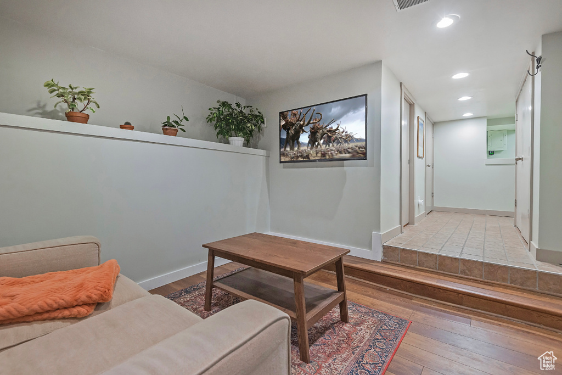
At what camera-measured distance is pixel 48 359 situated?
32.8 inches

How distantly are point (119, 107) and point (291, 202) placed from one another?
2.30 metres

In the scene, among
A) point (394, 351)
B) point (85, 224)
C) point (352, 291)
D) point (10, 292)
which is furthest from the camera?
point (352, 291)

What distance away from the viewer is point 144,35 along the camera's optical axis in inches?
89.1

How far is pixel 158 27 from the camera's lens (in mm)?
2160

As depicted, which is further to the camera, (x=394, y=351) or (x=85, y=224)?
(x=85, y=224)

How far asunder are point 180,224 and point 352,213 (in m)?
1.96

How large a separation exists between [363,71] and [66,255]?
315 cm

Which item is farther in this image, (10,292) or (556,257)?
(556,257)

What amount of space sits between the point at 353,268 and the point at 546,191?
1.87 metres

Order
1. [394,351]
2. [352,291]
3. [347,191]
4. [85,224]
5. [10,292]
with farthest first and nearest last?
[347,191], [352,291], [85,224], [394,351], [10,292]

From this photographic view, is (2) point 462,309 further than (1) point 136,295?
Yes

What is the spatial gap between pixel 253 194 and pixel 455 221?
12.1 ft

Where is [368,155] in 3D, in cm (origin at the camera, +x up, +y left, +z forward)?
(37, -101, 294)

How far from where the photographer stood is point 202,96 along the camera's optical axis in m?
3.41

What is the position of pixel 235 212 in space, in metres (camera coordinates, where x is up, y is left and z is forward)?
(-0.33, 0.59, 3.30)

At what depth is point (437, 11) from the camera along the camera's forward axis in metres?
1.95

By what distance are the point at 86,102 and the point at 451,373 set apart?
3.50m

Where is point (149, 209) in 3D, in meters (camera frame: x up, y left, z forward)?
(-0.21, 1.26, 2.43)

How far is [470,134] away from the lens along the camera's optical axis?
5516 mm

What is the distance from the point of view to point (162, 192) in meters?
2.54

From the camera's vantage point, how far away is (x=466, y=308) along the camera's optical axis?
212 cm

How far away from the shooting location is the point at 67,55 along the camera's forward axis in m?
2.31
